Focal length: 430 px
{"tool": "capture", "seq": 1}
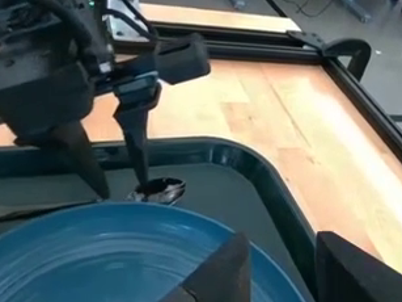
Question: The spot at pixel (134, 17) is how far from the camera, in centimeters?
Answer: 59.8 cm.

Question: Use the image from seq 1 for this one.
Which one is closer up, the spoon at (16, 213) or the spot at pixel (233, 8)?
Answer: The spoon at (16, 213).

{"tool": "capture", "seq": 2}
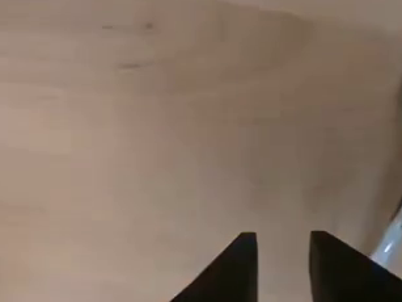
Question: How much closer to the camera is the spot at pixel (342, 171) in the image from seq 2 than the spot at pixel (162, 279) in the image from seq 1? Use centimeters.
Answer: 19.5 cm.

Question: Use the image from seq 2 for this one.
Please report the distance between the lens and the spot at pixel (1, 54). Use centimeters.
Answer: 11.9 cm.

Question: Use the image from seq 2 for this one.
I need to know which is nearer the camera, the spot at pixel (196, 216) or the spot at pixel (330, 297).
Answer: The spot at pixel (330, 297).

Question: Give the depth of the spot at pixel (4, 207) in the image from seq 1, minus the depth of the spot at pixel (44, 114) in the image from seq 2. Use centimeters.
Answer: 22.4 cm.

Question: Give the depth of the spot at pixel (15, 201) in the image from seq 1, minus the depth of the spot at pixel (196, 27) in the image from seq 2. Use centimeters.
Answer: 25.3 cm.

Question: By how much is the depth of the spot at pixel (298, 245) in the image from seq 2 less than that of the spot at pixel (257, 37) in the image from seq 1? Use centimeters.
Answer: 53.9 cm.

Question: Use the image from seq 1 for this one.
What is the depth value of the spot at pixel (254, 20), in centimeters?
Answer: 77.1 cm.

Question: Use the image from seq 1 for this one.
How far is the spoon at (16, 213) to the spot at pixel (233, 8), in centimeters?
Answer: 304.7 cm.

